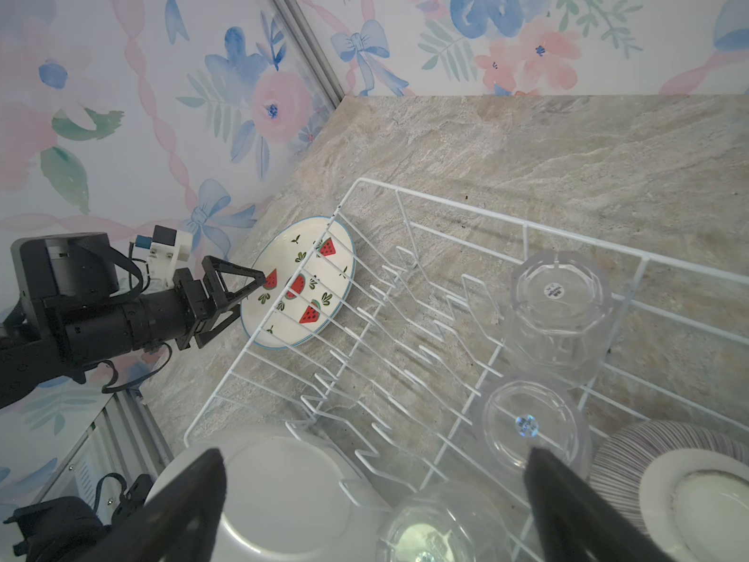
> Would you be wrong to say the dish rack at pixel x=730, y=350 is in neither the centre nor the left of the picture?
No
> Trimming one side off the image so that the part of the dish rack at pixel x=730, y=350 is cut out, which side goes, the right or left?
Right
